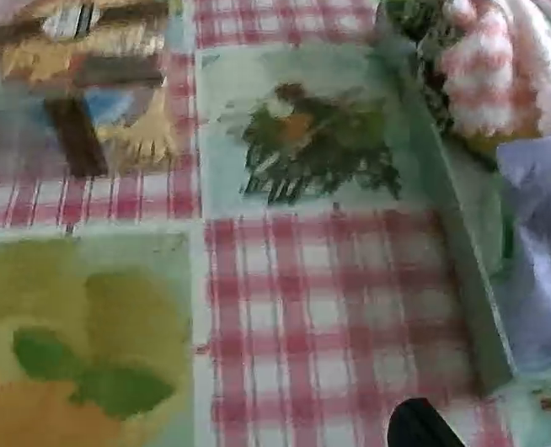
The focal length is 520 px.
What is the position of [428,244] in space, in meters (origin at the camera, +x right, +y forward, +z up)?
(0.070, 0.228, -0.009)

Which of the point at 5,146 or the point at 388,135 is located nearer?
the point at 5,146

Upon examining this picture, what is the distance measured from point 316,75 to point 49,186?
0.16m

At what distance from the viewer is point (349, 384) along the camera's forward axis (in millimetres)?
189

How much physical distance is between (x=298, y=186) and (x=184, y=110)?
0.250ft

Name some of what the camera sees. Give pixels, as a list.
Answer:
- clear box (75, 101)

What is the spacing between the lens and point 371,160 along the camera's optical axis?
0.837ft

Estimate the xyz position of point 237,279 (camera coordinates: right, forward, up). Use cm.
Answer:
(-1.6, 21.1, -2.3)

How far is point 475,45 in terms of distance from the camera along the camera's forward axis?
227 mm

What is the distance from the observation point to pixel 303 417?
7.08 inches

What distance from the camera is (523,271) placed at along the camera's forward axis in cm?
19.9

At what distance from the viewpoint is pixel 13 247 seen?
212 millimetres

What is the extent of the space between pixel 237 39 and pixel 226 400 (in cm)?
21.5

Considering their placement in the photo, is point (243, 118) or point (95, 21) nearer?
point (95, 21)

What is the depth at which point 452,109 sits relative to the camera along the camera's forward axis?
235 millimetres

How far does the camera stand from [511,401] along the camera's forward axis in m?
0.19

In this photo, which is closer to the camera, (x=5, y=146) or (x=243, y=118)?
(x=5, y=146)

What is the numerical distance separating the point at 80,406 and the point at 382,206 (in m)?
0.16
